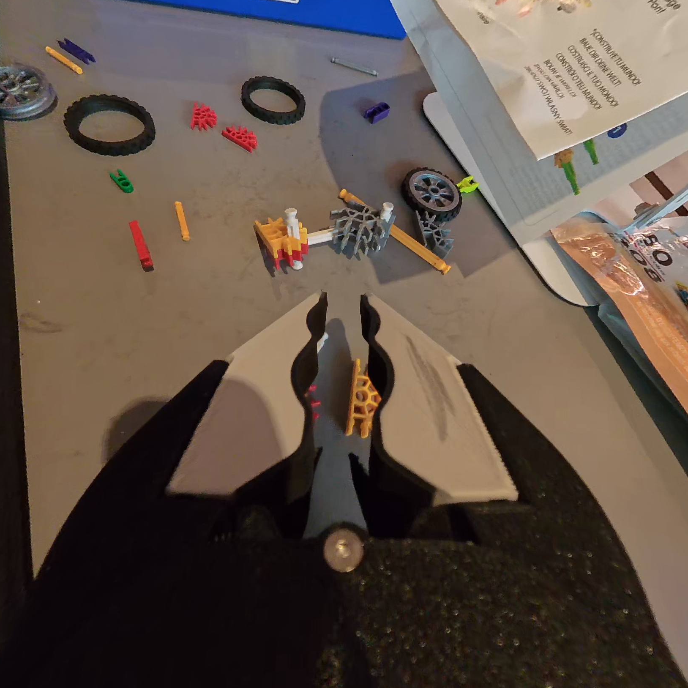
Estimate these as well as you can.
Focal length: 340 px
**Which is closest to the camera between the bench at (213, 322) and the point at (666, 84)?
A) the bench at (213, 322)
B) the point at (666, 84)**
B

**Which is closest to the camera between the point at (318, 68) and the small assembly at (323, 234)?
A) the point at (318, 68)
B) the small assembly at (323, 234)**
B

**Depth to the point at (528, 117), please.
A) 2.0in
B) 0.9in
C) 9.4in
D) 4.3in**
D

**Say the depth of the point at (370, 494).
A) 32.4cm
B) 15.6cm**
B

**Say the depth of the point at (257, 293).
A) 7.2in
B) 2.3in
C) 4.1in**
A

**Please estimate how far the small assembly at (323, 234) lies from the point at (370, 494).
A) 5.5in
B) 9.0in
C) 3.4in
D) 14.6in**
A

